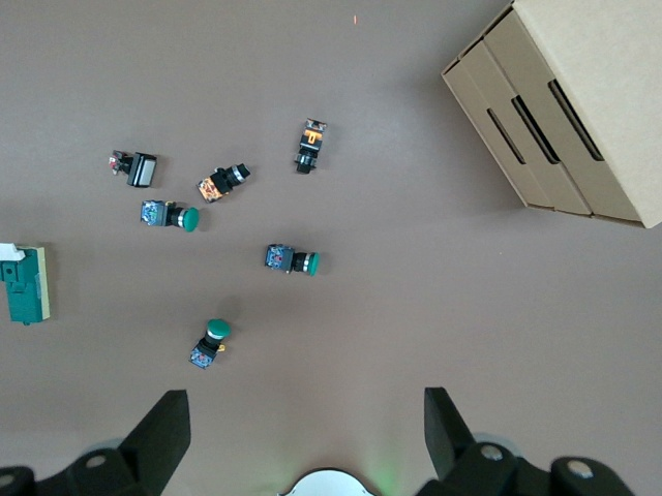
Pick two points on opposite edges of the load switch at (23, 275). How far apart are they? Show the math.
Actual size ≈ 12.9 cm
Edges: (21, 246), (27, 325)
Size in pixels = √((27 - 21)² + (325 - 246)²) = 79 px
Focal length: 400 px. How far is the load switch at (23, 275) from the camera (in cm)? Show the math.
Distance from the camera = focal length × actual size / size in pixels = 400 × 12.9 / 79 = 65.3 cm
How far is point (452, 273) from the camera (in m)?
0.64
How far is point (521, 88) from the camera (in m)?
0.41
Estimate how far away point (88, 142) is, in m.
0.61
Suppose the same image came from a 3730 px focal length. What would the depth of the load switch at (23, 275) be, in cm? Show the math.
Distance from the camera = focal length × actual size / size in pixels = 3730 × 12.9 / 79 = 609.1 cm
